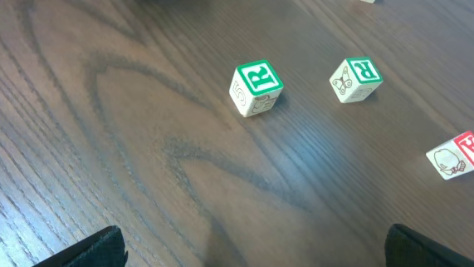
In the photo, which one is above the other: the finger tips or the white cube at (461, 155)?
the white cube at (461, 155)
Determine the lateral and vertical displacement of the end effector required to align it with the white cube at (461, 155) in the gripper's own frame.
right: 0.181 m, down: 0.030 m
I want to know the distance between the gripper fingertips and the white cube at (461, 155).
0.228 m
